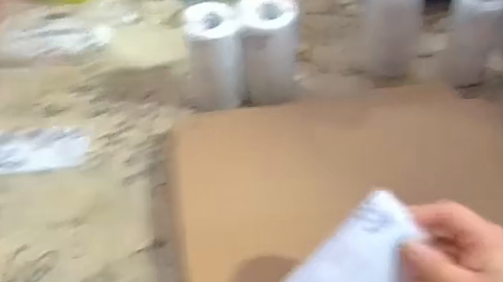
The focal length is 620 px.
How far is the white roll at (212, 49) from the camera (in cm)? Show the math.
Edges: (208, 1), (220, 109)
Actual span: about 10.5 cm
Span in the image = sqrt((220 - 208)^2 + (109 - 1)^2) = 109 px
Distance = focal length * actual span / span in the image = 620 * 10.5 / 109 = 59.7 cm
